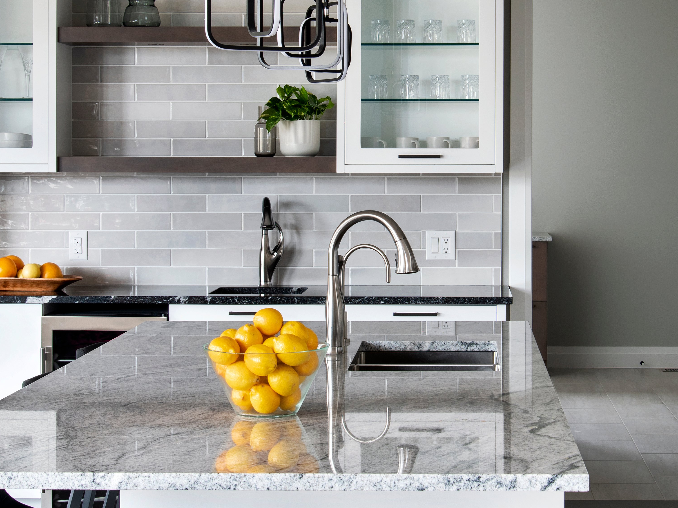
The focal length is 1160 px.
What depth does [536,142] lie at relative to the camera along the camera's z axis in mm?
8054

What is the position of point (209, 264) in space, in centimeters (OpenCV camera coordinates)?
(-56, 4, 512)

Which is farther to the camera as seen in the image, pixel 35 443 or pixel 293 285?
pixel 293 285

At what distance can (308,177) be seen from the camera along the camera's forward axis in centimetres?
509

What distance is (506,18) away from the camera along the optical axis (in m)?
4.82

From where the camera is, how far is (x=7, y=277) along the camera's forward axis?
4803 mm

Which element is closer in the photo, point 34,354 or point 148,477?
point 148,477

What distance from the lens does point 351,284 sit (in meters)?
4.87

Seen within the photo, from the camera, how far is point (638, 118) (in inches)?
312

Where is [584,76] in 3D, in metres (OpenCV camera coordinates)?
(1.71, -1.24, 7.95)

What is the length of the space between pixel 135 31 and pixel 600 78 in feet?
13.6

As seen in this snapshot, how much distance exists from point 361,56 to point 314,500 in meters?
2.65

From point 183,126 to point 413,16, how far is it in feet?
3.77

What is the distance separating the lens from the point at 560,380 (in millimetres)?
7631

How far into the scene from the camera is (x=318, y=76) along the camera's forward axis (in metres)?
4.24

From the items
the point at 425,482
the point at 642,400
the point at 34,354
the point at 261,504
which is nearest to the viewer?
the point at 425,482

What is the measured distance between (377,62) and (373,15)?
19cm

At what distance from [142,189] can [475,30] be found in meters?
1.61

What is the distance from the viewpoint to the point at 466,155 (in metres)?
4.68

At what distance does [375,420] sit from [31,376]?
2.63m

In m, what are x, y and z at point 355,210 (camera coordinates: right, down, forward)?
(0.07, -0.19, 5.09)

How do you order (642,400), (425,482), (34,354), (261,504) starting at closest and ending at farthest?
(425,482) → (261,504) → (34,354) → (642,400)

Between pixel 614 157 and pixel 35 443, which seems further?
pixel 614 157
